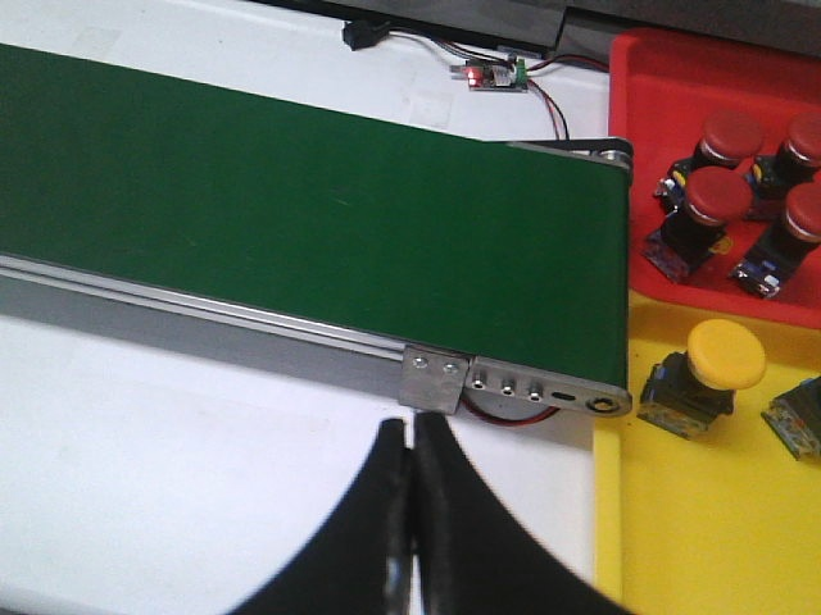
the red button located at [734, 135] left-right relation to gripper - Right
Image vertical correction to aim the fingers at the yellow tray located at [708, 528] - Down
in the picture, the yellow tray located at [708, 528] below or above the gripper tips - Below
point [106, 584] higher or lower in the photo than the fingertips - Lower
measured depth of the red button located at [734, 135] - 15.4 in
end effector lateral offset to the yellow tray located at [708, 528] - 6.2 in to the right
